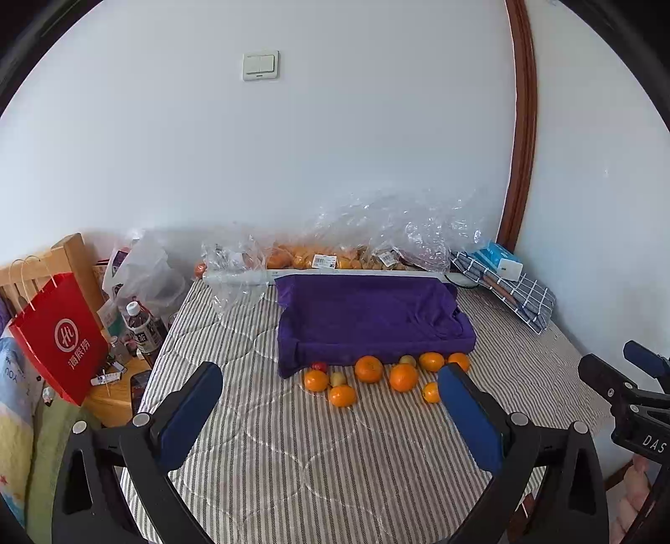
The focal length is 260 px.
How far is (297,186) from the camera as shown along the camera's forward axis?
1.996 ft

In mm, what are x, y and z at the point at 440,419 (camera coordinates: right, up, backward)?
(154, -181, -305)

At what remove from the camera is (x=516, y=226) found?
689mm

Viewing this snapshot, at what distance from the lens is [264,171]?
578mm

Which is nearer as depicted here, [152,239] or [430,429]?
[430,429]

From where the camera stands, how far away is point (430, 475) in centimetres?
23.6

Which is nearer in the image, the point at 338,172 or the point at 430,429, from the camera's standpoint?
the point at 430,429

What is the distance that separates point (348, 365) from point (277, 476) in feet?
0.662

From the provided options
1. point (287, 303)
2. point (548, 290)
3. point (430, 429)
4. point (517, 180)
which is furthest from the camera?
point (517, 180)

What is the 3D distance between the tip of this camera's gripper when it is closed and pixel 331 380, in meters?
0.237

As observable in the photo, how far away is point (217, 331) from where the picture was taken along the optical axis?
437 mm

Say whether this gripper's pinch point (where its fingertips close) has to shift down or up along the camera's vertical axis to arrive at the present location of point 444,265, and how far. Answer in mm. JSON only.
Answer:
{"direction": "up", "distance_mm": 92}

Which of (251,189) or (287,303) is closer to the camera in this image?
(287,303)

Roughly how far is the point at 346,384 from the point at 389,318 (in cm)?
17.7

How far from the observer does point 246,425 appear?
289 mm

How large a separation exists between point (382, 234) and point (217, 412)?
21.28 inches

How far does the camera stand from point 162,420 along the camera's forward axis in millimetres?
63

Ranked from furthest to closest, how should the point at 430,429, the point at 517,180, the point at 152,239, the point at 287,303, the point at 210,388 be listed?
1. the point at 517,180
2. the point at 152,239
3. the point at 287,303
4. the point at 430,429
5. the point at 210,388

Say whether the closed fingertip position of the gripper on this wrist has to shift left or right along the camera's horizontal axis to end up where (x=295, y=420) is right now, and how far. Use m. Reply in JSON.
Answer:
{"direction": "left", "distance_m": 0.046}

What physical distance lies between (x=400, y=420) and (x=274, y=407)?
0.569 feet

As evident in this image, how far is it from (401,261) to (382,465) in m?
0.511

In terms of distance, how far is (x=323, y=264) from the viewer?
613mm

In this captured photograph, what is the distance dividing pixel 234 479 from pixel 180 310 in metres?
0.371

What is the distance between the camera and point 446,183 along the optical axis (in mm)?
645

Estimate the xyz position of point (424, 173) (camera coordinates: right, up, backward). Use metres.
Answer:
(0.259, 0.320, -0.625)

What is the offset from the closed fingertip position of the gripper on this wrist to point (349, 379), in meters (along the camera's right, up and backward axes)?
(0.028, -0.099, -0.238)

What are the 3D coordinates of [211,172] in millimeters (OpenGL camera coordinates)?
(-302, 299, -555)
